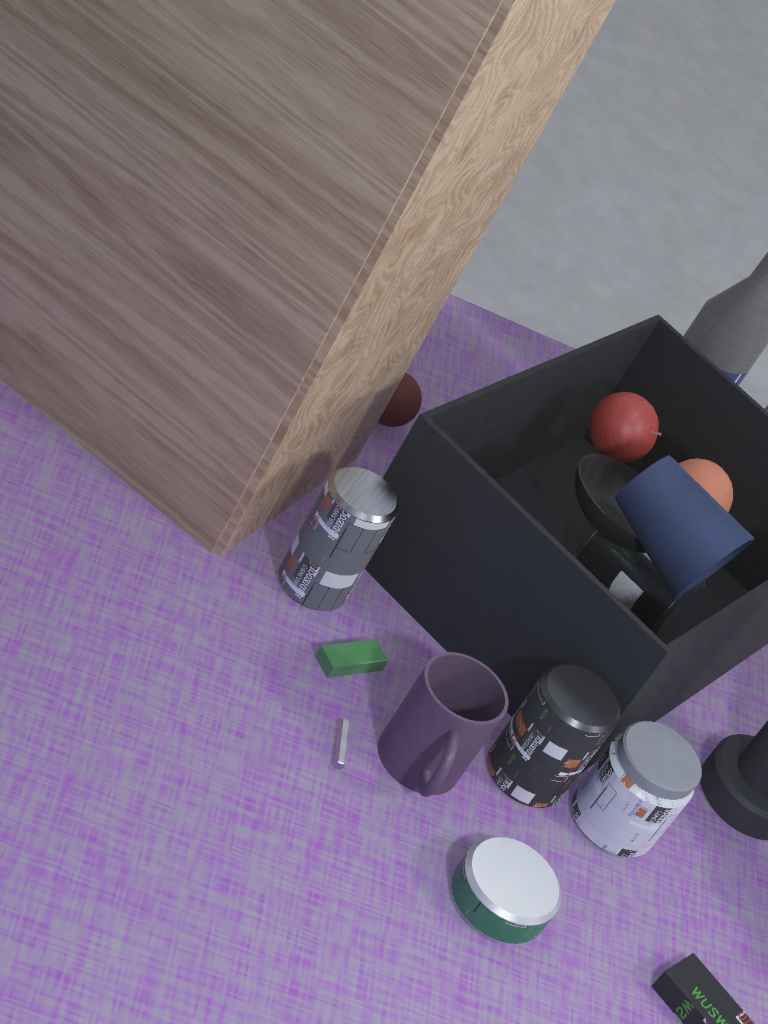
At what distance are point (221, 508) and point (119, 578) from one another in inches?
4.35

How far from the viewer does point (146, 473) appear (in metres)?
1.835

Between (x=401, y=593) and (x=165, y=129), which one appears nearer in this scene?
(x=165, y=129)

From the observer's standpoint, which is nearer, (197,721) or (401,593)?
(197,721)

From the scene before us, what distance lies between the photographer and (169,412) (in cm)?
179.3

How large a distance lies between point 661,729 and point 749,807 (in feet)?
0.457

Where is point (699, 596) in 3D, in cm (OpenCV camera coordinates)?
(30.2, 8.1, 200.0)

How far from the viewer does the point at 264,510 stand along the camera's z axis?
6.086 feet

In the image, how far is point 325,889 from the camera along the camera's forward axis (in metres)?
1.615

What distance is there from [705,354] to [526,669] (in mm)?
466

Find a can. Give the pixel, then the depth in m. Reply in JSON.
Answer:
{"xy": [553, 735], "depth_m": 1.717}

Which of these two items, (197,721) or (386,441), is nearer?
(197,721)

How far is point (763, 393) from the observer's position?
3691 millimetres

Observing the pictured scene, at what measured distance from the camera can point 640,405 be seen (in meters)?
1.984

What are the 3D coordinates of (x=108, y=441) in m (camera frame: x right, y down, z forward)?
(-0.243, -0.062, 1.843)

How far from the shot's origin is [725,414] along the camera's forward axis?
2.082 m

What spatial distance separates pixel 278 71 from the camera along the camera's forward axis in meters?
1.600

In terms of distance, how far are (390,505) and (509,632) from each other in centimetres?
15.6
